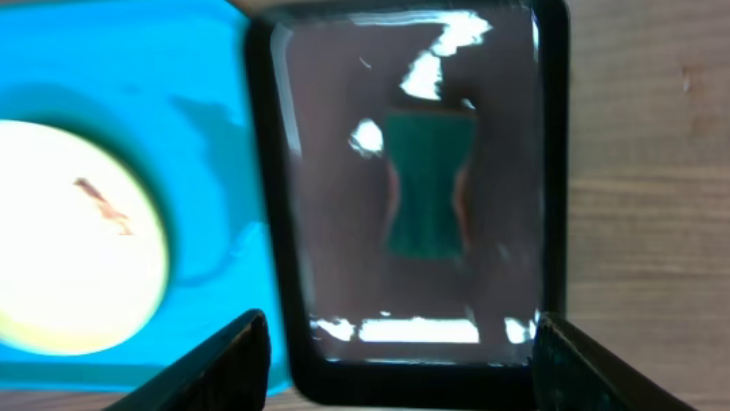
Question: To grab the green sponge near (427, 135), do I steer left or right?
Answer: From what I can see, right.

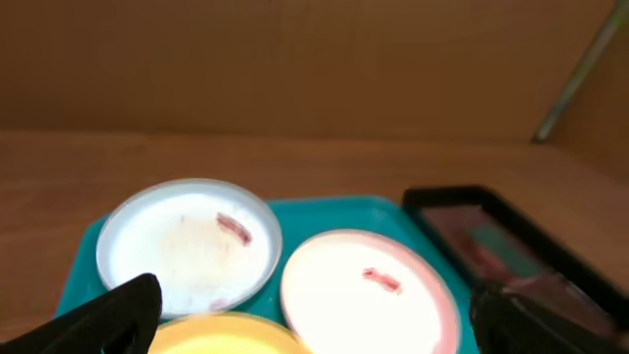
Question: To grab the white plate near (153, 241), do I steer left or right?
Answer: From what I can see, left.

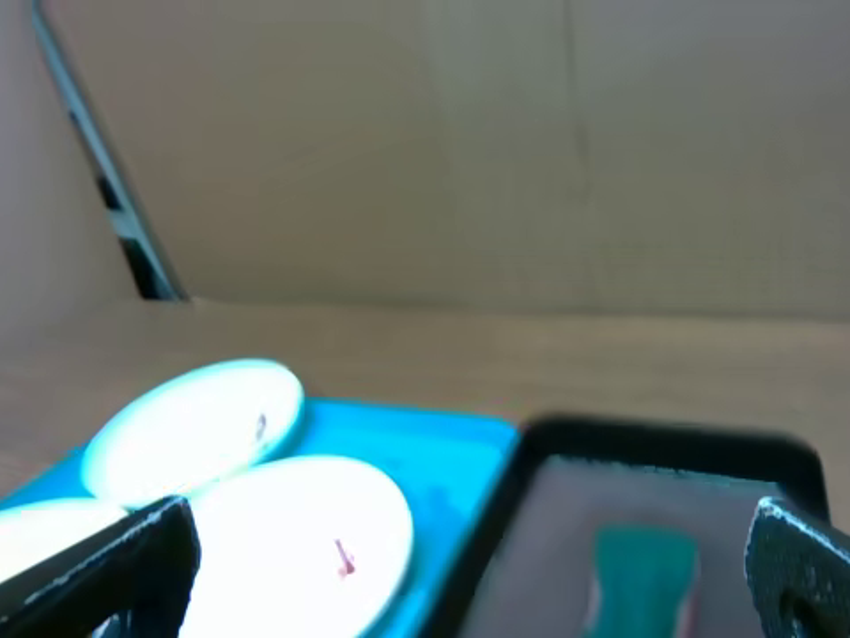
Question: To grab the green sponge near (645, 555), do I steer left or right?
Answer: From what I can see, right.

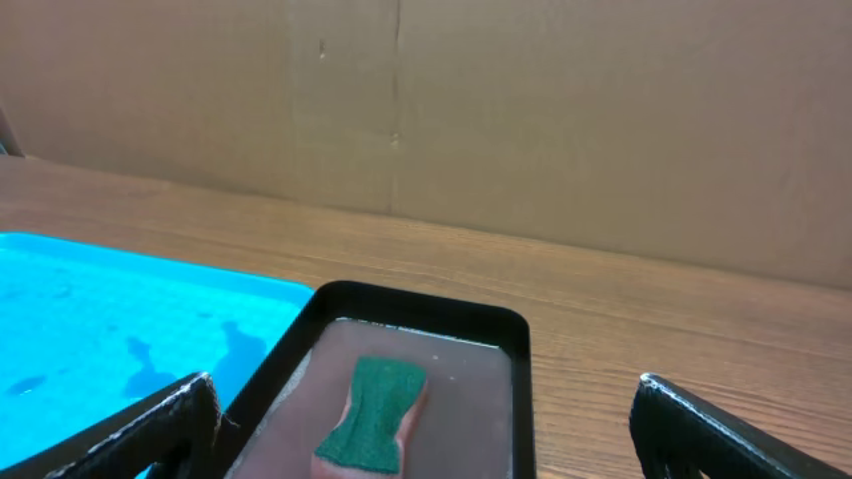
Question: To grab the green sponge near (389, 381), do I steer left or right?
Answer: From what I can see, left.

